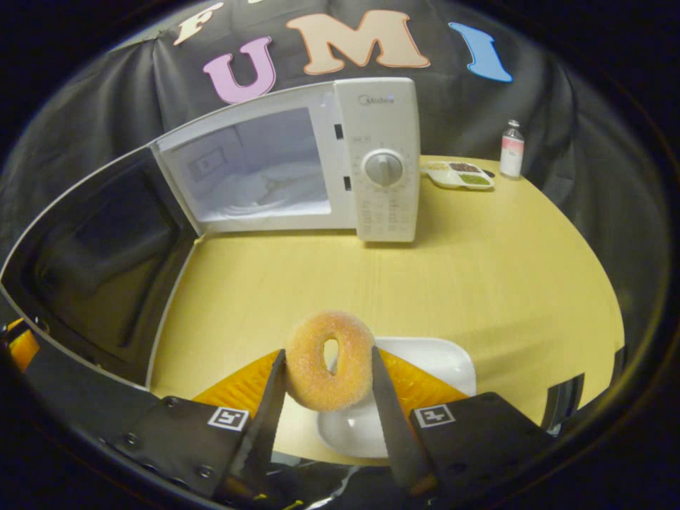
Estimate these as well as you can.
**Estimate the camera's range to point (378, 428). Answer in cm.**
Along the camera's viewing axis, point (378, 428) is 14.4 cm out.

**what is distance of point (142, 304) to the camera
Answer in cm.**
From where the picture was taken, point (142, 304) is about 23.1 cm away.

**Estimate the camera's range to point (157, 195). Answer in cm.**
The estimated depth of point (157, 195) from the camera is 28.0 cm.

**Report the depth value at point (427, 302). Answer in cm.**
From the viewpoint of this photo, point (427, 302) is 24.6 cm away.

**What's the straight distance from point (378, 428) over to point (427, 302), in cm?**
Measured in 3D, the distance from point (378, 428) to point (427, 302) is 16.6 cm.

